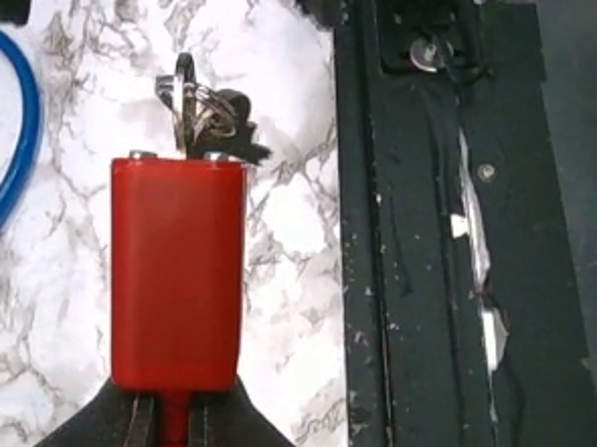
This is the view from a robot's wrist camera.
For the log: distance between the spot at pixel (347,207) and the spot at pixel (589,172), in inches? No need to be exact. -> 6 inches
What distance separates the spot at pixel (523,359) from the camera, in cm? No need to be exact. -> 51 centimeters
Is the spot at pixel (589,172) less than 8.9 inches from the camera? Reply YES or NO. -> NO
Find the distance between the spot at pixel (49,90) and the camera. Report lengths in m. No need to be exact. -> 0.57 meters
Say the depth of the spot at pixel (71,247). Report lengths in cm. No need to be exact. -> 52 centimeters
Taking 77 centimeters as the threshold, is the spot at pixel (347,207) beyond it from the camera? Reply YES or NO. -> NO
